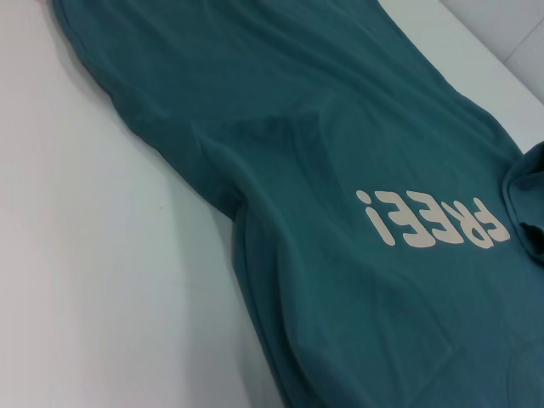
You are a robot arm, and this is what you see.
For this image, determine the depth of the surface at x=433, y=320. (in meters)
Answer: 0.31 m
How far apart are the surface at x=325, y=223 and the surface at x=433, y=320 in real space, point to point? (in meters)
Answer: 0.09 m
Check the photo: how much farther is the surface at x=383, y=25 than the surface at x=111, y=178? (in meters)
Answer: 0.44 m
